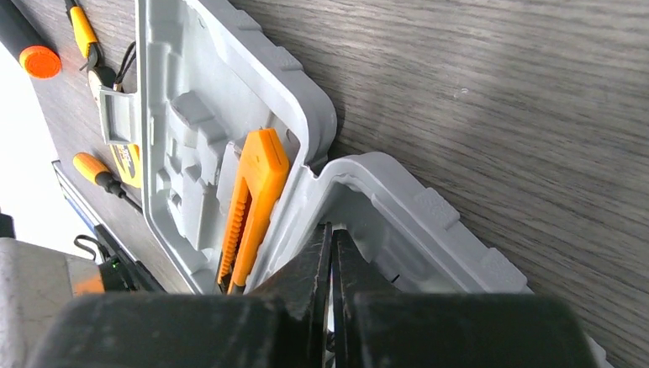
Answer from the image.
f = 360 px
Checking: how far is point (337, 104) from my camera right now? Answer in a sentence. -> The z-distance from the camera to point (337, 104) is 0.140 meters.
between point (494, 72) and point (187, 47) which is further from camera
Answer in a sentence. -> For point (494, 72) versus point (187, 47), the deeper object is point (187, 47).
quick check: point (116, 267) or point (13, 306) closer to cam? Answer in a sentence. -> Of point (116, 267) and point (13, 306), the one in front from the camera's view is point (13, 306).
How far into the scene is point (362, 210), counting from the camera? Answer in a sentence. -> The distance between the lens and point (362, 210) is 0.132 meters.
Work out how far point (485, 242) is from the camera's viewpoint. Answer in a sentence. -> Point (485, 242) appears at a camera distance of 0.114 meters.
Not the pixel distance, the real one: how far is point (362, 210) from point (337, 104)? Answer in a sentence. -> Point (362, 210) and point (337, 104) sit about 0.041 meters from each other.
